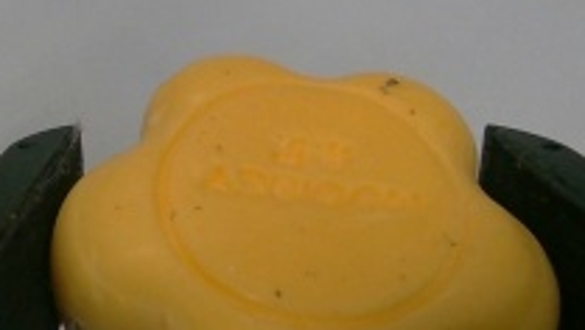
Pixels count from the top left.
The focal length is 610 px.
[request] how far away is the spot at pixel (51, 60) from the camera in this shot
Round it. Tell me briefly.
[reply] 7 in, roughly.
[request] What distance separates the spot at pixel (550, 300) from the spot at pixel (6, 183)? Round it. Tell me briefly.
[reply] About 3 in.
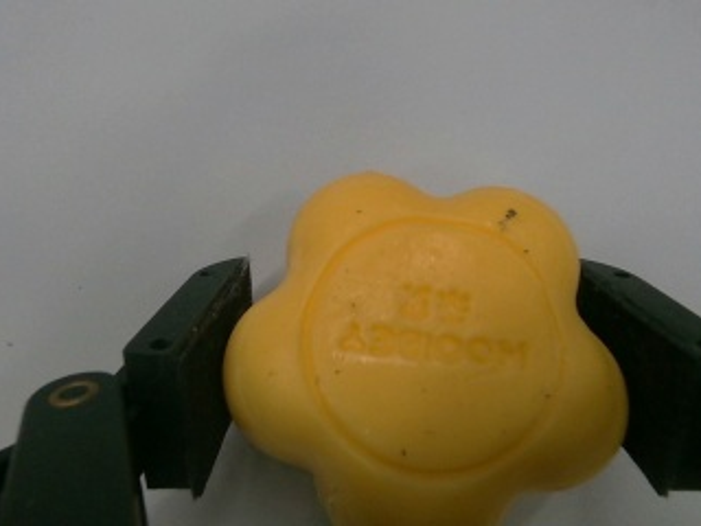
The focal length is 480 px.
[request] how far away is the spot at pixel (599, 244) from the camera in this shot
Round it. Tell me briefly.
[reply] 4 in, roughly.
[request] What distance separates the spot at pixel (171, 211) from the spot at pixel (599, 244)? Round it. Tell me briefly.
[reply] About 4 in.
